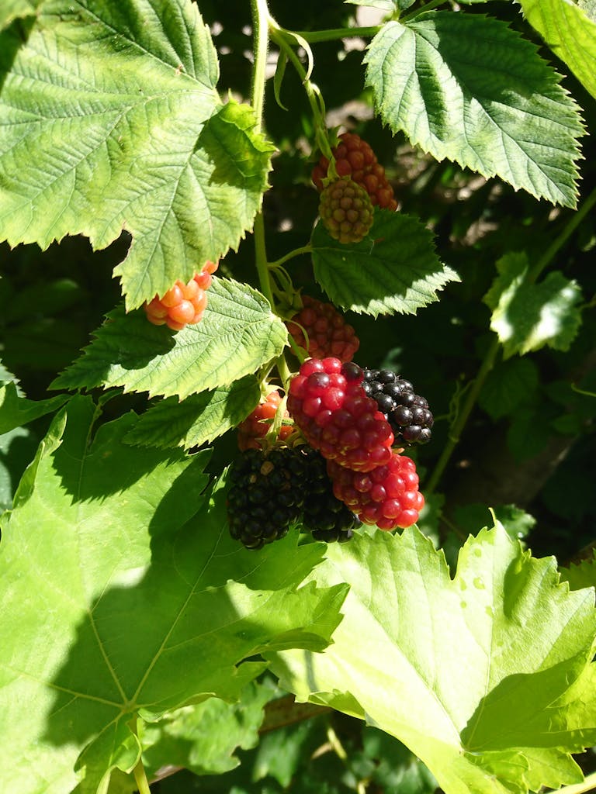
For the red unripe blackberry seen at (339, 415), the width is 0.016 m.
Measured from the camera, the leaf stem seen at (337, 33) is 0.262 m away.
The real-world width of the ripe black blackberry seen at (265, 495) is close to 0.017 m.
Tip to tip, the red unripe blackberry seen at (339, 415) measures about 0.028 m.
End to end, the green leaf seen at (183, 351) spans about 0.052 m.
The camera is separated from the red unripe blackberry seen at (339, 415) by 0.246 m.
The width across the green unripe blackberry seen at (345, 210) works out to 0.012 m.
